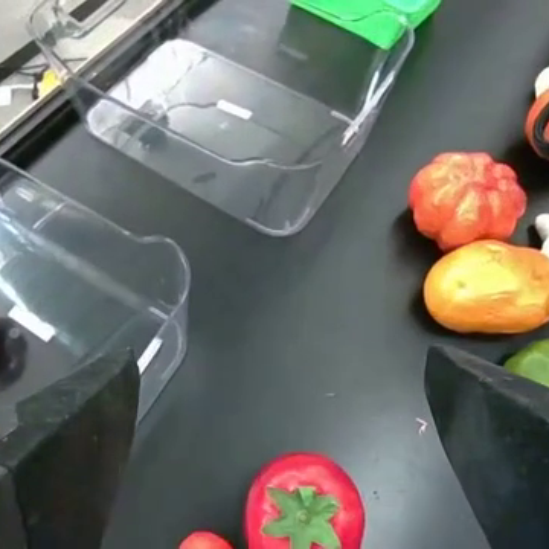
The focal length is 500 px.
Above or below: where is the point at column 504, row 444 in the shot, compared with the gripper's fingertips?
Below.
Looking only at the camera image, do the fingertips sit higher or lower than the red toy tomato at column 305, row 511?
Higher.
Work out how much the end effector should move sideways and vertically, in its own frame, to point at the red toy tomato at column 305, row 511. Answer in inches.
Right by 0.9 in, down by 5.8 in.
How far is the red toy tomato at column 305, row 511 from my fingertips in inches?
7.2 in.
